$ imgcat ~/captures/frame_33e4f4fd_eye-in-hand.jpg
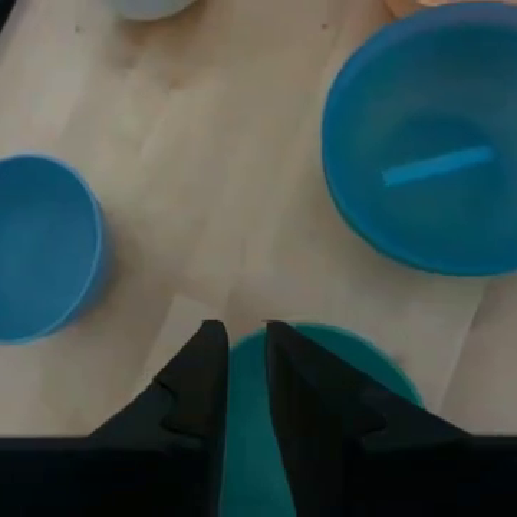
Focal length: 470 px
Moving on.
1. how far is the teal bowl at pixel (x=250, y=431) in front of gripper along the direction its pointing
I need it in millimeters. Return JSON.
{"estimate_mm": 173}
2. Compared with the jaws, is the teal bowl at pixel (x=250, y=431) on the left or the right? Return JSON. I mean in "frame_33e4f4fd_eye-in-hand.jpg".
{"estimate": "right"}
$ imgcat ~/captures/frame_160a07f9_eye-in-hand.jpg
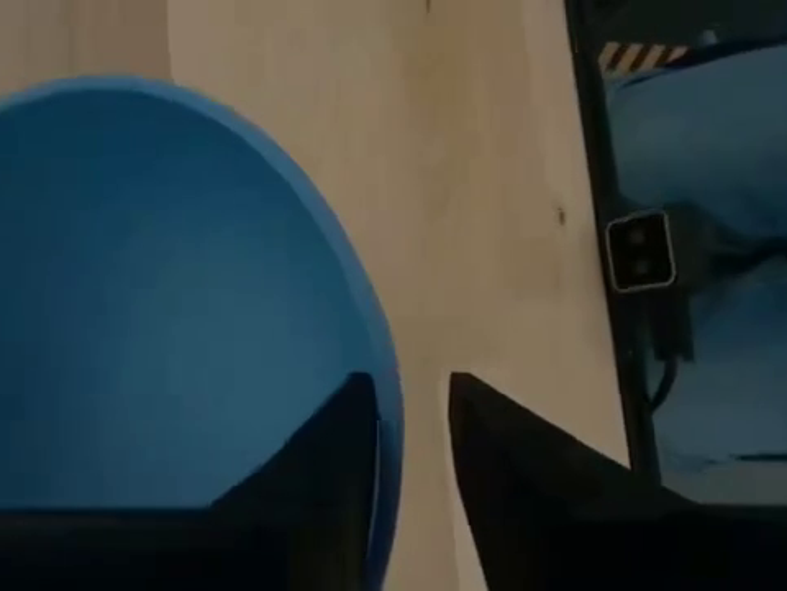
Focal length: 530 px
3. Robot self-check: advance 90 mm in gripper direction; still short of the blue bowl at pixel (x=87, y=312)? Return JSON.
{"estimate": false}
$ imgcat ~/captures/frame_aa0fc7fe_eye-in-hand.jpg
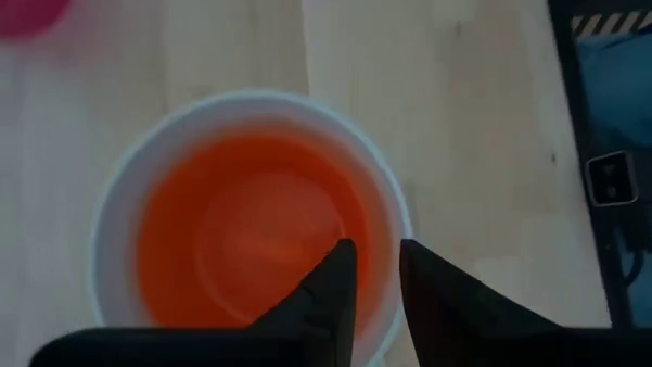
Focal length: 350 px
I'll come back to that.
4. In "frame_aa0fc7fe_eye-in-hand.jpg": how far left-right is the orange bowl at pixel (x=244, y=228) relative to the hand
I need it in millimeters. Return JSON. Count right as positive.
{"right_mm": -74}
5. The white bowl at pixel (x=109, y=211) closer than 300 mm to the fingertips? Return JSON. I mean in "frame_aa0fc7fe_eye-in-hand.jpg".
{"estimate": true}
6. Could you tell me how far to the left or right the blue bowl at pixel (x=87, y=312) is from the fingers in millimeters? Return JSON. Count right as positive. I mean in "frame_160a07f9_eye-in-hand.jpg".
{"right_mm": -94}
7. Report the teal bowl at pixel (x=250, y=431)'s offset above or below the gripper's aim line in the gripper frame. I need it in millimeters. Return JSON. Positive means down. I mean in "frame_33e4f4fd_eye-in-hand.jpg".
{"down_mm": 170}
